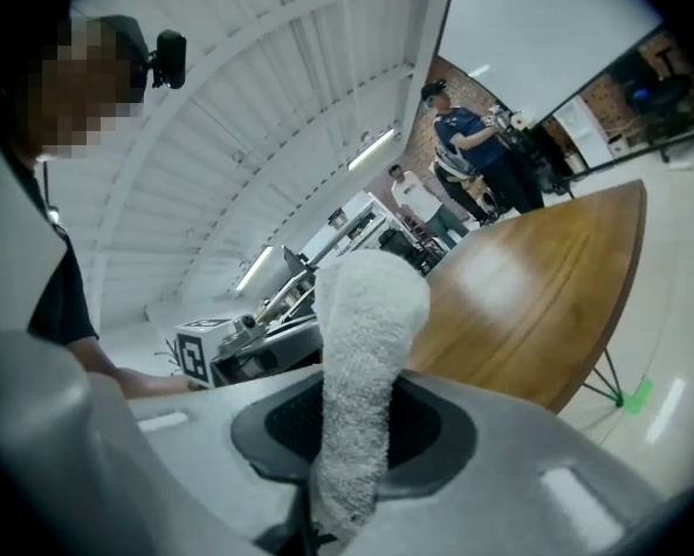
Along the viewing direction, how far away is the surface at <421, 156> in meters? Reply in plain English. The surface at <421, 156> appears at a camera distance of 3.54 m.
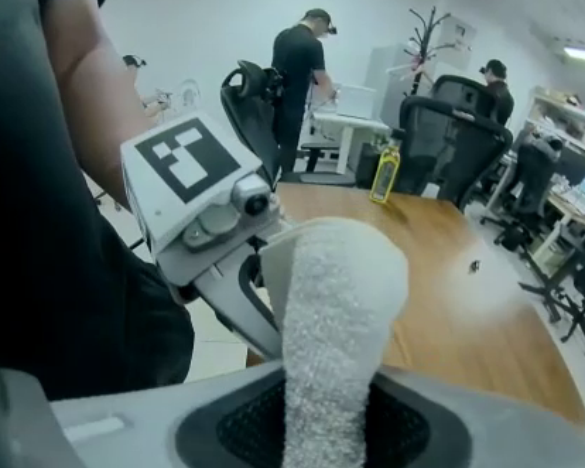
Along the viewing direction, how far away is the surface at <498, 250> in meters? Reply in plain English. The surface at <498, 250> appears at a camera distance of 1.50 m.
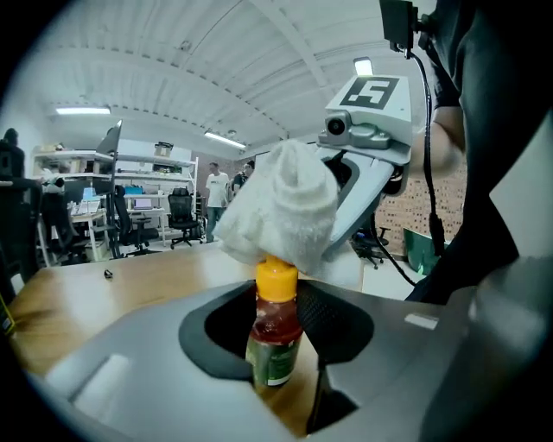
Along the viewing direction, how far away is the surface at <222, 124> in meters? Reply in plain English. The surface at <222, 124> appears at a camera distance of 2.81 m.
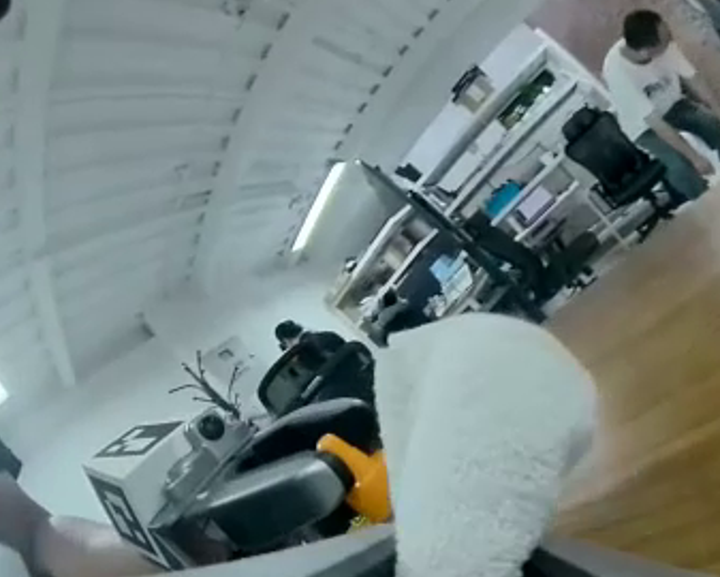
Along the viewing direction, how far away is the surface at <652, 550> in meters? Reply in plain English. The surface at <652, 550> appears at a camera distance of 0.09 m.
